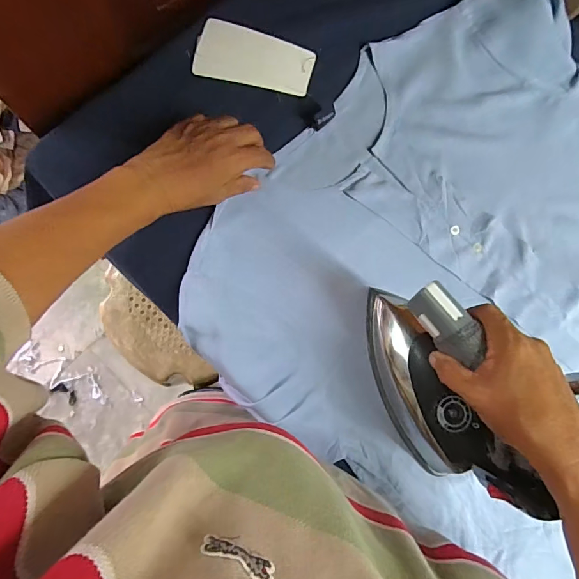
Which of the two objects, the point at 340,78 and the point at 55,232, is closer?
the point at 55,232

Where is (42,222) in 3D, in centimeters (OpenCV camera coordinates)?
(-16.9, -4.6, 27.7)

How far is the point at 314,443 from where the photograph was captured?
0.40 m

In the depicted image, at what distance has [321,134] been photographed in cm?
43.6

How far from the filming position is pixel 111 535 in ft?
0.46

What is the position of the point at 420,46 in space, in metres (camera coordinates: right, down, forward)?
(0.149, -0.275, 0.459)

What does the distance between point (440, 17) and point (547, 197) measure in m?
0.24

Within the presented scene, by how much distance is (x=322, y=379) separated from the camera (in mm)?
400

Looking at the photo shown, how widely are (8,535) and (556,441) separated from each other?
286mm

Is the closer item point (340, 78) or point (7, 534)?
point (7, 534)

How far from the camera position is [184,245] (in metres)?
0.40

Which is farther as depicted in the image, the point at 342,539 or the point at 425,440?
the point at 425,440

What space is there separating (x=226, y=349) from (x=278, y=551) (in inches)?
8.71

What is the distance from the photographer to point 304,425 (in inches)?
15.65

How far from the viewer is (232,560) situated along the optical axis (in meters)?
0.16

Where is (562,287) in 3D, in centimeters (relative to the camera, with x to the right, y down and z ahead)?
(30.7, -0.3, 45.7)

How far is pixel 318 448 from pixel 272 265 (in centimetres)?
18.6

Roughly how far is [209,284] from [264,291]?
5.5 cm

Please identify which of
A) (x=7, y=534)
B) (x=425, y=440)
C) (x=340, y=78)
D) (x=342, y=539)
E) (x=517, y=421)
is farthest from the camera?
(x=340, y=78)

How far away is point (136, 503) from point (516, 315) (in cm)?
42.3

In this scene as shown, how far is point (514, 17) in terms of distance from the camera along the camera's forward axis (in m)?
0.45

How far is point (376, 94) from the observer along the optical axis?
44.7 cm

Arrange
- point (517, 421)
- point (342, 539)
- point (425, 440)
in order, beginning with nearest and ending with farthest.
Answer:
point (342, 539) → point (517, 421) → point (425, 440)
